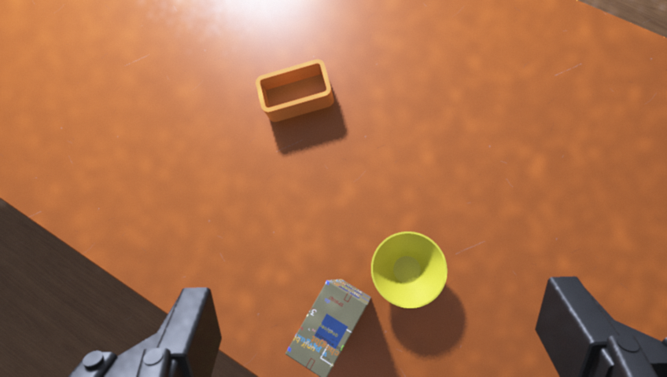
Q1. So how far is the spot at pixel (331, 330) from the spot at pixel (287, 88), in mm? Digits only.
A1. 318

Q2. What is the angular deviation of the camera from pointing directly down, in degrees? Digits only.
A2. 13

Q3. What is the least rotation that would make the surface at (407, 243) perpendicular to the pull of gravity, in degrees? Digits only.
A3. 55

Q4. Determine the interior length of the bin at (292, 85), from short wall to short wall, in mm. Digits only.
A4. 76

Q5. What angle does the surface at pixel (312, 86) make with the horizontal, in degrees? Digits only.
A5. 0

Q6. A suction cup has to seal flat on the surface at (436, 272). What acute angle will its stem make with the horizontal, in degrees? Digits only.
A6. 35

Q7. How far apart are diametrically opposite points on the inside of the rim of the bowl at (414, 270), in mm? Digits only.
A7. 77

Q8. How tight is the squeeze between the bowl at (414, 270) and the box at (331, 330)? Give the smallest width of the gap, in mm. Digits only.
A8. 11

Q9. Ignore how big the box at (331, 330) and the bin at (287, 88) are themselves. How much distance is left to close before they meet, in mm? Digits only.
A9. 211

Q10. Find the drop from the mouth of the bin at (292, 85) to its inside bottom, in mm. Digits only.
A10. 30

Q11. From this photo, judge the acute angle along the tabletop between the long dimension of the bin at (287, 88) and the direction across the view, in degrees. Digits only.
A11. 15

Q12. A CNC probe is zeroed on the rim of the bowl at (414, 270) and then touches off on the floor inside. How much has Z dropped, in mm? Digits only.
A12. 33

